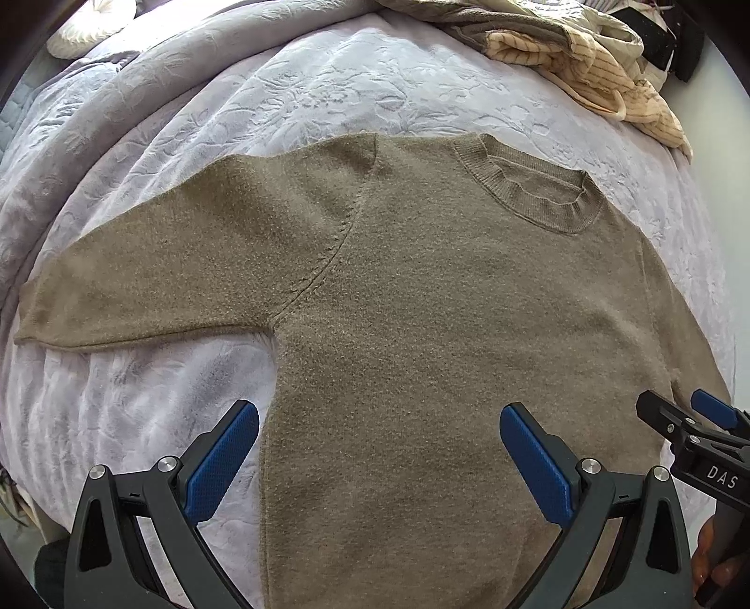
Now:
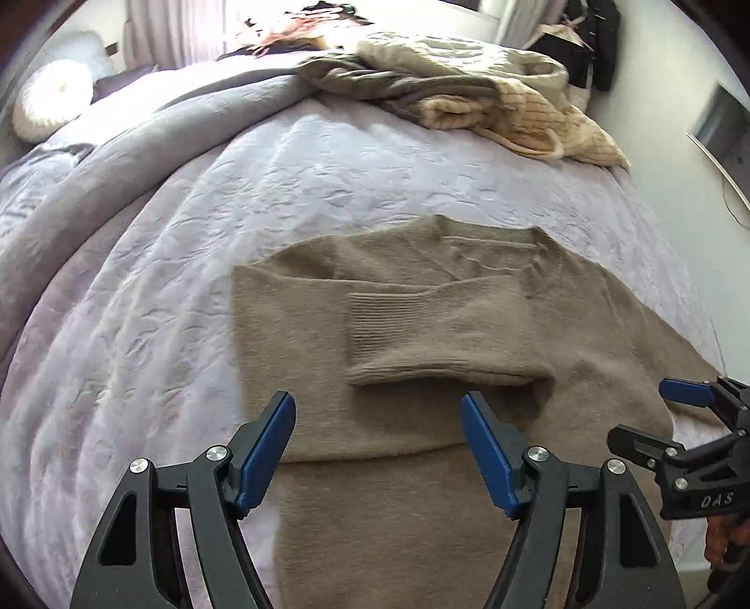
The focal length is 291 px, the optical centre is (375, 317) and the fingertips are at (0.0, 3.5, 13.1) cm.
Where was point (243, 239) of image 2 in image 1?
[289, 128]
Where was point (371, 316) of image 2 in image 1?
[401, 212]
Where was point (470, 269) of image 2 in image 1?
[510, 189]
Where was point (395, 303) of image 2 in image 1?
[428, 203]
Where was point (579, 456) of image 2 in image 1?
[577, 402]
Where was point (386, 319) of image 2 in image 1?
[416, 218]
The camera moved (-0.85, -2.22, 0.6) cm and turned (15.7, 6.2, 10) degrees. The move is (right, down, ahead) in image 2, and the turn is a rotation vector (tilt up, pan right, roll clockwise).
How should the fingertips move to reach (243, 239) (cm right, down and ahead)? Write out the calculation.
Match in image 1: (289, 128)
Lens distortion: too large to triangulate
Estimated depth ~ 24.9 cm
Right of the camera ~ -12.6 cm
Down from the camera ~ -7.5 cm
Offset = (right, down, depth) - fingertips = (-12.6, -7.5, 24.9) - (0.0, 3.5, 13.1) = (-12.6, -11.0, 11.8) cm
Between the fingers? no
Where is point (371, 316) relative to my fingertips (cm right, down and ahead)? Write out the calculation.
Match in image 1: (401, 212)
Lens distortion: too large to triangulate
Estimated depth ~ 21.8 cm
Right of the camera = (x - centre x) * depth / focal length = (371 - 375) * 21.8 / 291 = -0.3 cm
Down from the camera = (y - centre y) * depth / focal length = (316 - 317) * 21.8 / 291 = -0.1 cm
Offset = (right, down, depth) - fingertips = (-0.3, -0.1, 21.8) - (0.0, 3.5, 13.1) = (-0.3, -3.6, 8.7) cm
Between the fingers? no
